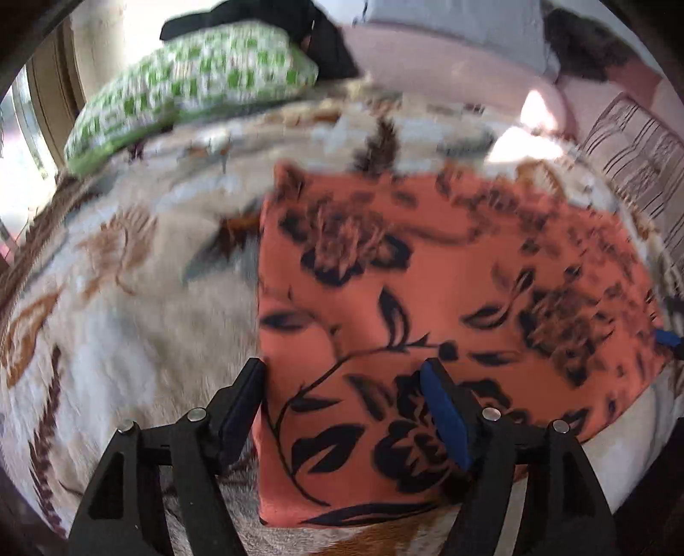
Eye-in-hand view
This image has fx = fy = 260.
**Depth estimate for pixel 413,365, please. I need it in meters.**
0.115m.

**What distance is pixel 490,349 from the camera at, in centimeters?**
That's 12.0cm.

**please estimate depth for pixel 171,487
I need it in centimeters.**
Depth: 8.6cm.

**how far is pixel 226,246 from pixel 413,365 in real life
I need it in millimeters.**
~153mm

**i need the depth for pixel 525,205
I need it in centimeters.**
It's roughly 20.7cm from the lens.

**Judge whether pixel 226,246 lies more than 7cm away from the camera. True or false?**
True

